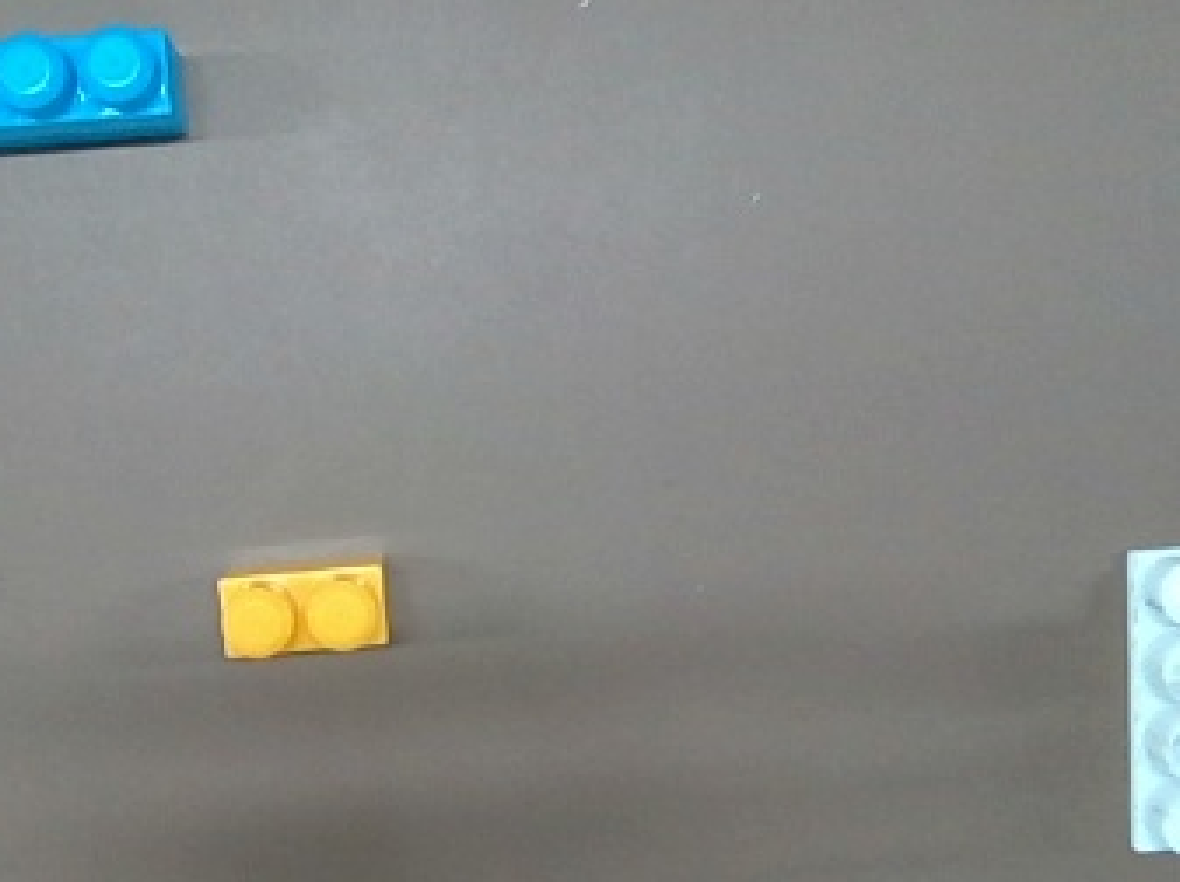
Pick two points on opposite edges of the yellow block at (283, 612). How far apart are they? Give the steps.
True size ~ 6.2 cm
Edges: (220, 618), (384, 604)
Size in the image = sqrt((384 - 220)**2 + (618 - 604)**2) = 165 px
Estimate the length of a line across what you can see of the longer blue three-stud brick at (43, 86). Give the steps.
True size ~ 4.0 cm
Edges: (39, 35), (49, 146)
Size in the image = sqrt((49 - 39)**2 + (146 - 35)**2) = 111 px
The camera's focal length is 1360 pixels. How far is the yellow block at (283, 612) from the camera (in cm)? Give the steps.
Depth = focal length * true size / size in the image = 1360 * 6.2 / 165 = 51.1 cm
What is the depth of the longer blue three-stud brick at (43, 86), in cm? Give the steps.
Depth = focal length * true size / size in the image = 1360 * 4.0 / 111 = 49.0 cm
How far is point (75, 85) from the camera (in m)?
0.489
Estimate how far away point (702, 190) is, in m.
0.534
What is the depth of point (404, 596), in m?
0.550
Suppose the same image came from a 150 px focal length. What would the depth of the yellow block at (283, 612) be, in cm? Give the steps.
Depth = focal length * true size / size in the image = 150 * 6.2 / 165 = 5.6 cm
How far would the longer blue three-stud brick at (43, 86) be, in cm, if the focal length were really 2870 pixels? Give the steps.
Depth = focal length * true size / size in the image = 2870 * 4.0 / 111 = 103.4 cm
